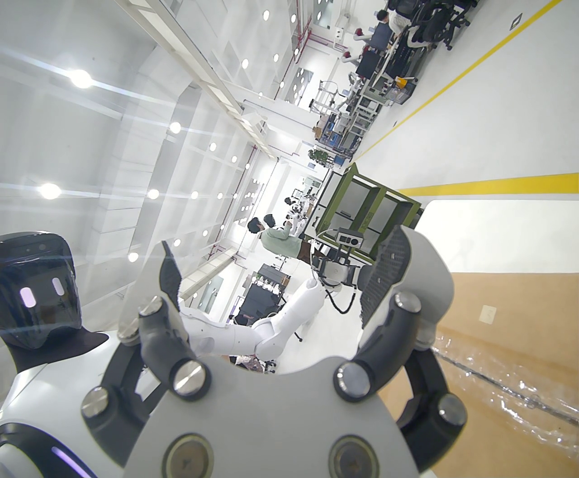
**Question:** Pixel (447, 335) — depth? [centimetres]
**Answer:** 27.1 cm, roughly.

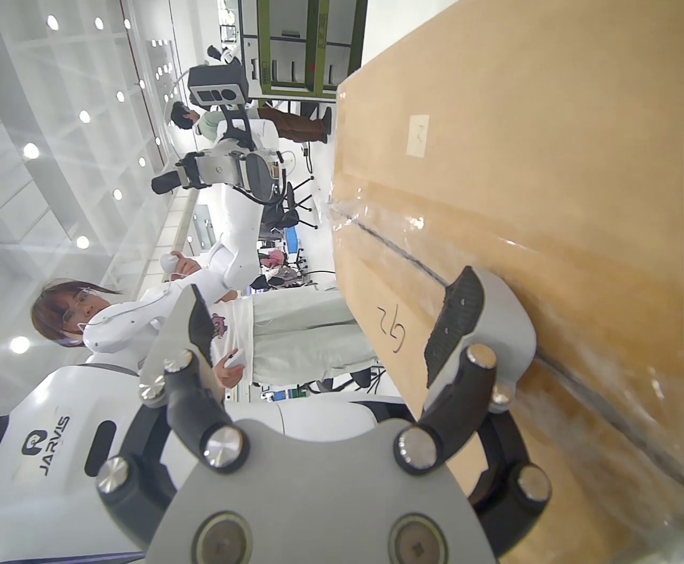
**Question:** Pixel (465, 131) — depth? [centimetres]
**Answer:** 10.3 cm, roughly.

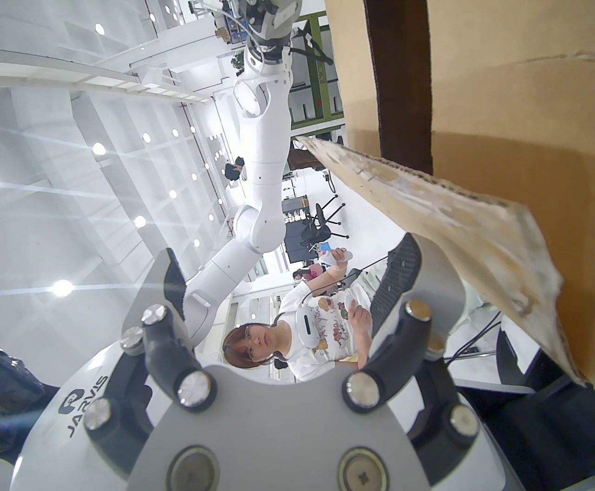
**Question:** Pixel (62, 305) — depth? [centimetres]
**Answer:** 328.5 cm, roughly.

